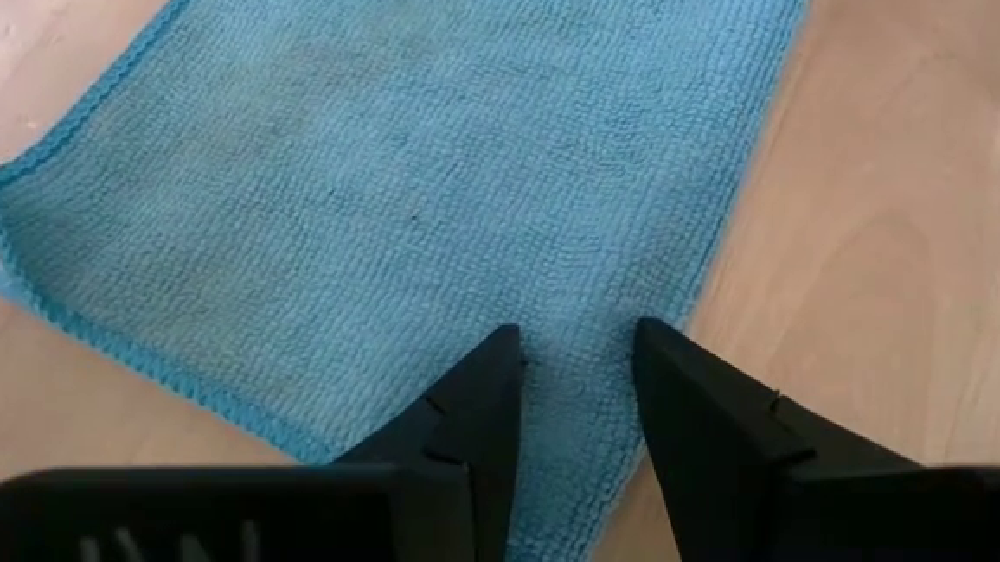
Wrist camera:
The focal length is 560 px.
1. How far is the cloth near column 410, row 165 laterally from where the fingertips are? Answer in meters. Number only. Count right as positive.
-0.034
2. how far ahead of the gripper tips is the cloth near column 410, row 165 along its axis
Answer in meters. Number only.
0.023
